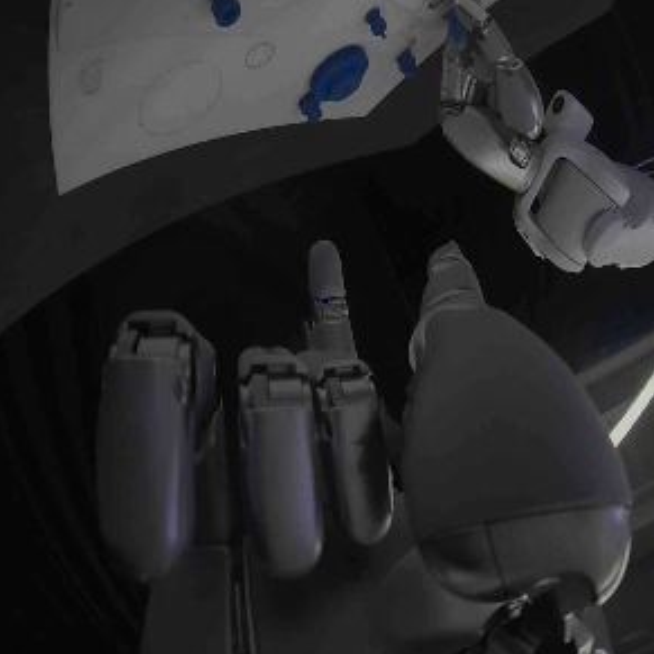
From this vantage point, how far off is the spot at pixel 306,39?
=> 19.9 cm
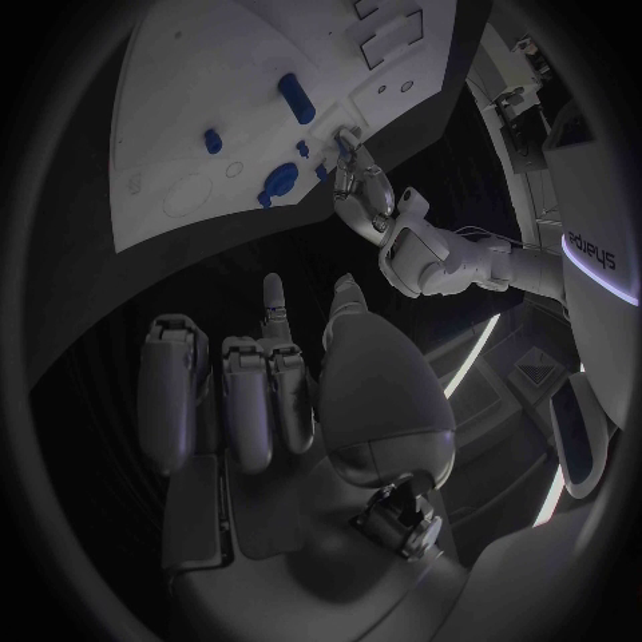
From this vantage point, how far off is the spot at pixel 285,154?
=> 21.5 cm
